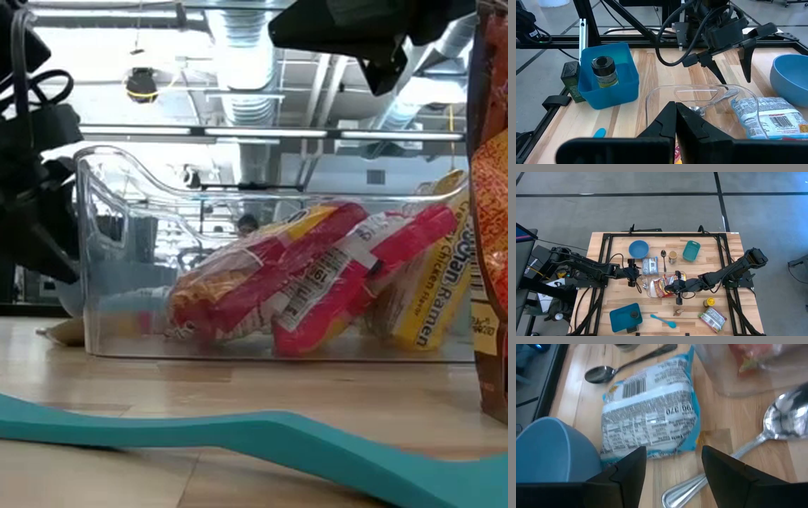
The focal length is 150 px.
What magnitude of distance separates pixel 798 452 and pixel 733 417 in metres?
0.060

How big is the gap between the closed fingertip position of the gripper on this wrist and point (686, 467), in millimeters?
59

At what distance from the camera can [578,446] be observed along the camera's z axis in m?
0.156

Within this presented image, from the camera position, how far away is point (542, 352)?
2.920 meters

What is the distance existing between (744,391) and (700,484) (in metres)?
0.110

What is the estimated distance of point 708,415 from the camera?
0.168 m

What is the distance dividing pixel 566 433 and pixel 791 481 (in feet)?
0.692

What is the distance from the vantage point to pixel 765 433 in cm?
13.4

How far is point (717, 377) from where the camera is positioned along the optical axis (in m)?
0.177

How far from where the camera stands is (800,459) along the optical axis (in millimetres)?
122

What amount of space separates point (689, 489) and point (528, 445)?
227 millimetres

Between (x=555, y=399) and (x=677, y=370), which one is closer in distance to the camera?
(x=677, y=370)

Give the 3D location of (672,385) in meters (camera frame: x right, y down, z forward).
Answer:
(0.010, -0.044, 0.152)

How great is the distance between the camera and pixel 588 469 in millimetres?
158

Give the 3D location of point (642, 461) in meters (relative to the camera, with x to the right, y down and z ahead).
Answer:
(-0.012, 0.020, 0.085)

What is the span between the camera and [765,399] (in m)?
0.147

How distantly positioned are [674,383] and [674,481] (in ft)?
0.348

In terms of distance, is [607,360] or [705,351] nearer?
[705,351]

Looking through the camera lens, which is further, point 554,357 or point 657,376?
point 554,357

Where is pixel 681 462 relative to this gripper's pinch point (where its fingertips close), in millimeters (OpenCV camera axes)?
(11, 20, 56)

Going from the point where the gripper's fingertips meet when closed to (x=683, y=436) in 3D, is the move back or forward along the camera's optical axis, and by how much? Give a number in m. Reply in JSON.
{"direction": "forward", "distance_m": 0.034}

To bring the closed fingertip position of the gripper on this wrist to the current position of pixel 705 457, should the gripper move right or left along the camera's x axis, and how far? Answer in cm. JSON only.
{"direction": "right", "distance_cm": 1.8}

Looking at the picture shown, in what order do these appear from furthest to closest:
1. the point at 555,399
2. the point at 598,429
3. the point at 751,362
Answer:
the point at 555,399, the point at 598,429, the point at 751,362

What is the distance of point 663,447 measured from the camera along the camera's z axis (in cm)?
15.1

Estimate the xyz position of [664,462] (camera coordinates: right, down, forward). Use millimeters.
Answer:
(2, 41, 175)

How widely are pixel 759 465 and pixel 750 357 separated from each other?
0.393 feet

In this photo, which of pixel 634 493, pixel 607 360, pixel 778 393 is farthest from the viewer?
pixel 607 360
